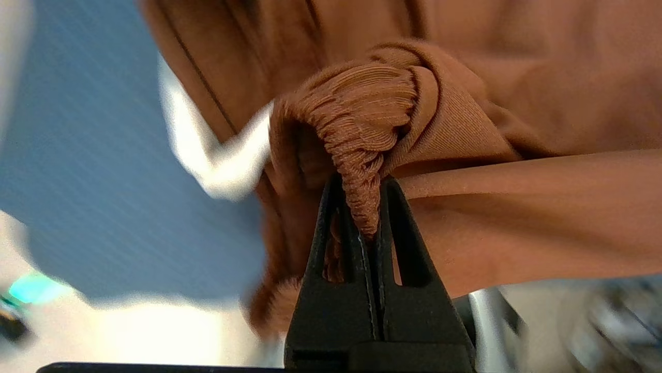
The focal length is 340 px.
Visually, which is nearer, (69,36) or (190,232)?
(69,36)

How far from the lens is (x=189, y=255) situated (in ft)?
0.622

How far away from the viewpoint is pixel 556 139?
177 millimetres

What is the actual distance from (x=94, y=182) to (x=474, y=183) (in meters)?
0.175

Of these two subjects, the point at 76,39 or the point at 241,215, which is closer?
the point at 76,39

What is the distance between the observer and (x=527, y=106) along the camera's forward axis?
171 mm

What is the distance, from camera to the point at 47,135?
5.78 inches

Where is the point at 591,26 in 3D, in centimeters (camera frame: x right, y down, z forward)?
(13.6, -8.6, 17.2)

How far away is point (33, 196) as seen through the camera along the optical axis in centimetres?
15.9

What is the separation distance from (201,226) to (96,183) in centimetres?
5.2

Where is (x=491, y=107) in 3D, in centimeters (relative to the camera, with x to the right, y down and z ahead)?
(7.7, -4.1, 16.0)

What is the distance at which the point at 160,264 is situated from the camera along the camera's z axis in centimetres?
19.1

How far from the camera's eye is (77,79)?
5.53 inches

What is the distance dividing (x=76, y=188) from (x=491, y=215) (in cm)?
20.0

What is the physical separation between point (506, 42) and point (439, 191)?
8.7 cm

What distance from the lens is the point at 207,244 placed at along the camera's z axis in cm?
18.7

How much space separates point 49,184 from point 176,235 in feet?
0.199

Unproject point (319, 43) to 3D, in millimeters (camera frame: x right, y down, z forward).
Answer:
(-5, -71, 158)

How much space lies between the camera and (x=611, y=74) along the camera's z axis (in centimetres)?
17.7

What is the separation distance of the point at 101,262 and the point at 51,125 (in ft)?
0.266

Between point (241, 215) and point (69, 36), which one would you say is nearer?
point (69, 36)
